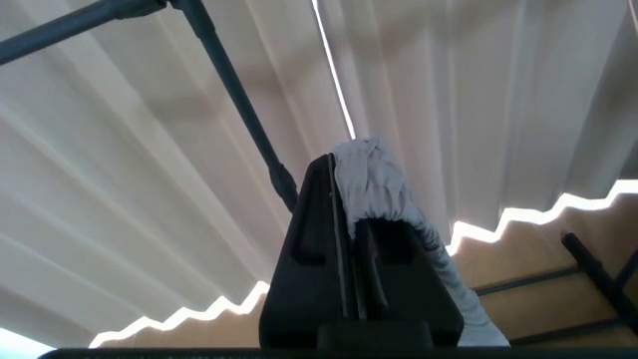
How far back from the surface at (157, 196) is the surface at (448, 234) along the optical axis?
11.3 inches.

In terms of distance to the camera, which is greater: the surface at (155, 330) or the surface at (191, 143)?
The surface at (155, 330).

Compared to the surface at (585, 227), how much farther from the lens is the surface at (141, 331)?
9.4 inches.

What depth does the camera see the surface at (573, 128) at?
33.3 inches.

